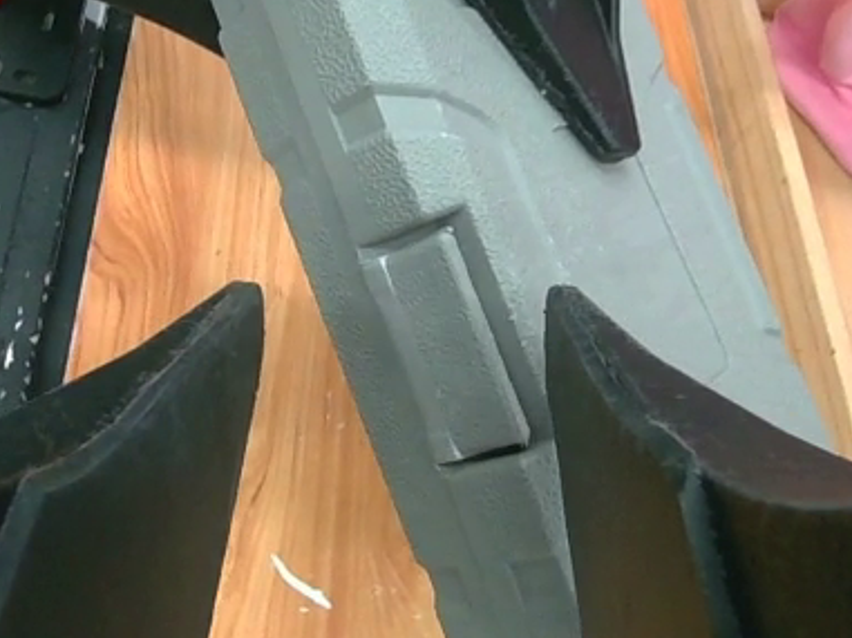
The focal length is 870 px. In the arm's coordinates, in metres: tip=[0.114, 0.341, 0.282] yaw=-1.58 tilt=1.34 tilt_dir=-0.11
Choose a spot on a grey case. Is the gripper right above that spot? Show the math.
Grey case: pixel (441, 198)
Where the gripper would land: (370, 329)
Offset right in the picture ≈ 0.006 m
Offset up in the picture ≈ 0.020 m
Picture right, in the arm's axes = (cos(yaw), sin(yaw)) = (cos(-1.58), sin(-1.58)) = (-0.009, -1.000)
Picture up, in the arm's axes = (-sin(yaw), cos(yaw)) = (1.000, -0.009)
Move = offset right × picture right + offset up × picture up = 0.006 × (-0.009, -1.000) + 0.020 × (1.000, -0.009) = (0.020, -0.006) m
Goal = tip + move = (0.114, 0.341) + (0.020, -0.006) = (0.134, 0.335) m
Distance to move = √(0.020² + (-0.006)²) = 0.021 m
Lined up (within 0.02 m)? 0.021 ≥ 0.02, so no
